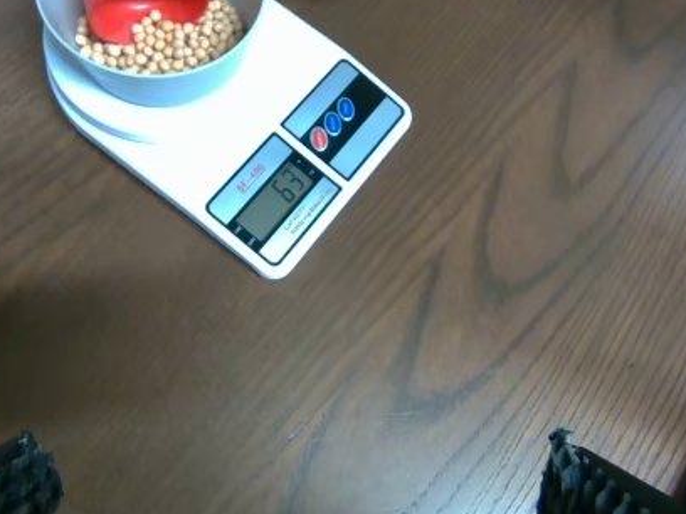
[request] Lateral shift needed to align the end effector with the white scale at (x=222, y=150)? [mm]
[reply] 49 mm left
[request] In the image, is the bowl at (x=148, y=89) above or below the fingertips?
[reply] Above
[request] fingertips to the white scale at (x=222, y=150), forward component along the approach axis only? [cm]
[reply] 26.1 cm
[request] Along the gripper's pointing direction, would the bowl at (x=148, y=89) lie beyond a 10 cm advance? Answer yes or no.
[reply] Yes
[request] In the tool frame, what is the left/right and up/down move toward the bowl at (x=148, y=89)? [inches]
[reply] 3.2 in left, 1.5 in up
